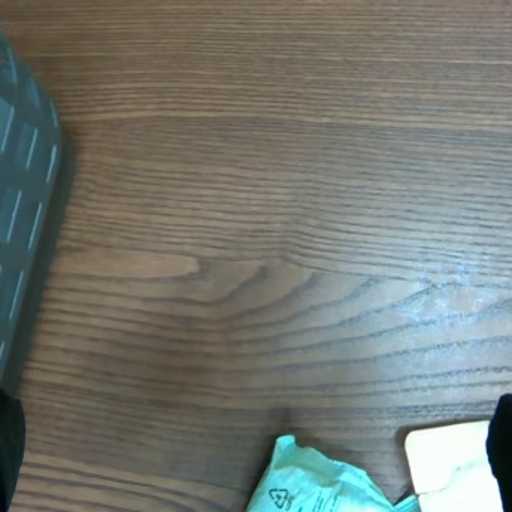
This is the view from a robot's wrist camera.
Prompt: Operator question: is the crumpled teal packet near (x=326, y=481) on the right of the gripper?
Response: Yes

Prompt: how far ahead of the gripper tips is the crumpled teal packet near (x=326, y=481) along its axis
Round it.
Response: 9 cm

